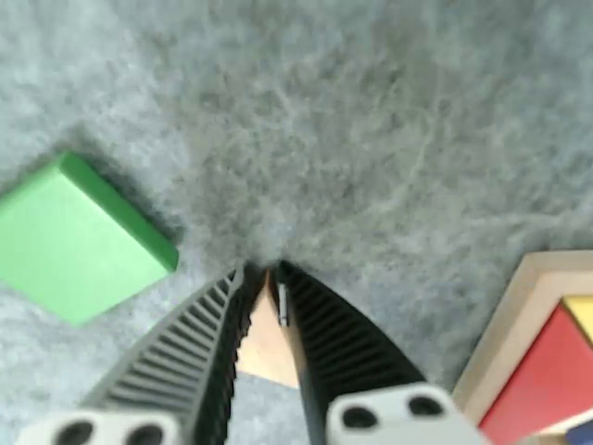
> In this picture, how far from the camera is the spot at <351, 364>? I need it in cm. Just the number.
8.8
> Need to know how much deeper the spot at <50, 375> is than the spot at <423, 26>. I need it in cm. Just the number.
5.9
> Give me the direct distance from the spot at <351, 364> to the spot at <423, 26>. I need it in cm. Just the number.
6.9
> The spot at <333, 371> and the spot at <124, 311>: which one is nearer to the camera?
spot at <333, 371>
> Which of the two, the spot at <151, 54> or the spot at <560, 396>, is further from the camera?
spot at <560, 396>
